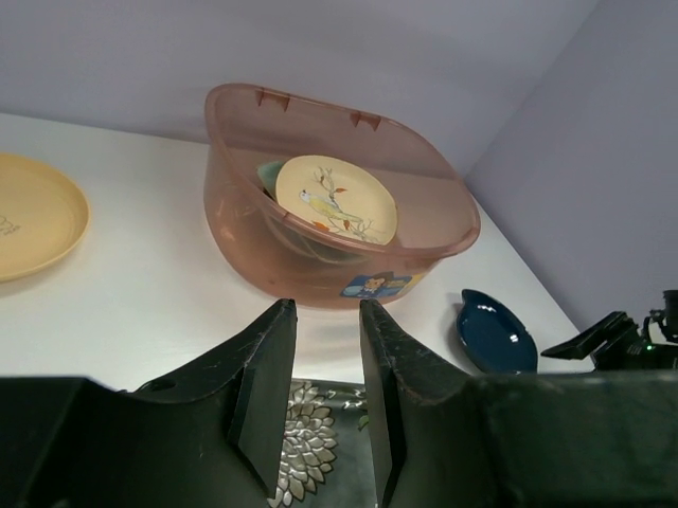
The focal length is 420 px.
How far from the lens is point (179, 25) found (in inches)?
22.88

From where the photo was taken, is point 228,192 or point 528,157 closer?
point 228,192

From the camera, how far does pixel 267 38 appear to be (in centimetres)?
63.9

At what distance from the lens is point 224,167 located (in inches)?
18.32

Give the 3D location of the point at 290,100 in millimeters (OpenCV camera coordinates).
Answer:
(-79, -248, 640)

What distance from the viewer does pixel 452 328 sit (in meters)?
0.672

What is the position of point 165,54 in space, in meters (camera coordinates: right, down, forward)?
(-0.259, -0.302, 0.603)

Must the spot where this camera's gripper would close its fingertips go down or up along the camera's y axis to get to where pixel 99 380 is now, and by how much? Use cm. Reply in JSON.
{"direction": "down", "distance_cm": 10.0}

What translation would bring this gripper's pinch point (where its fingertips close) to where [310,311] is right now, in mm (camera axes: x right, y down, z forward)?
(-37, 55, 421)

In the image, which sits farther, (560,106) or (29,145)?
(560,106)

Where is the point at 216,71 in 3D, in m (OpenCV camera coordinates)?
(-0.198, -0.297, 0.649)

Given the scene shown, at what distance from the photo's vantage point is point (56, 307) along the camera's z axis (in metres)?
0.425

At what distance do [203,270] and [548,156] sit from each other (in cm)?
77.1

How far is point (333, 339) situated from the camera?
0.553 metres

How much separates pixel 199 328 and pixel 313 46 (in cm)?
48.8

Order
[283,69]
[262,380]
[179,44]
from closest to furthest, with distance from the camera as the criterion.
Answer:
[262,380], [179,44], [283,69]

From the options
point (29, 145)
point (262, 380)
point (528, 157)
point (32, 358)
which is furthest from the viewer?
point (528, 157)

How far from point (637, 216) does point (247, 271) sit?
714mm

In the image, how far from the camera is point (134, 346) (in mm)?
432

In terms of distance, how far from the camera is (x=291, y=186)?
0.616m

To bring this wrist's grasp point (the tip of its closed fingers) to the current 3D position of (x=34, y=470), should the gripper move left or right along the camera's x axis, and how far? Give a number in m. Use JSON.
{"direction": "left", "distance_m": 0.018}

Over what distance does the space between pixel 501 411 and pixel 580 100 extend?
39.44 inches

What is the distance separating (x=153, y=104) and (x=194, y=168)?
118 mm

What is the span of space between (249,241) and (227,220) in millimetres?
44

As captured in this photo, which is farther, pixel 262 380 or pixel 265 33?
pixel 265 33

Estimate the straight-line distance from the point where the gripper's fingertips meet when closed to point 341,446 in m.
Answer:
0.353

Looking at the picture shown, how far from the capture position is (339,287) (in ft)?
1.745
